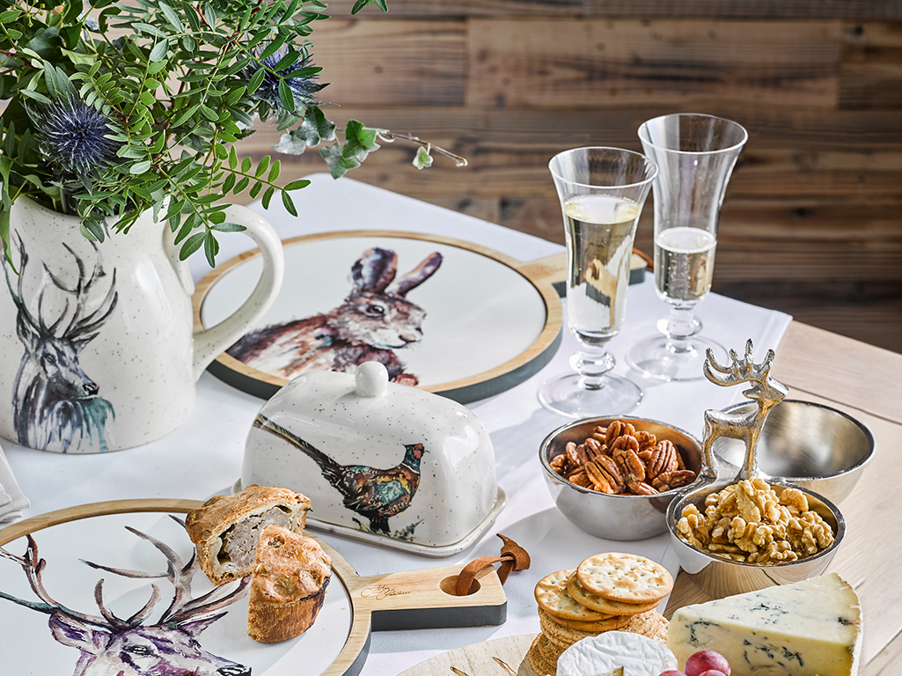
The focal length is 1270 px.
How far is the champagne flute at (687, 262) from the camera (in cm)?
145.9
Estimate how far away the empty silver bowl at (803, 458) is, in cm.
133.9
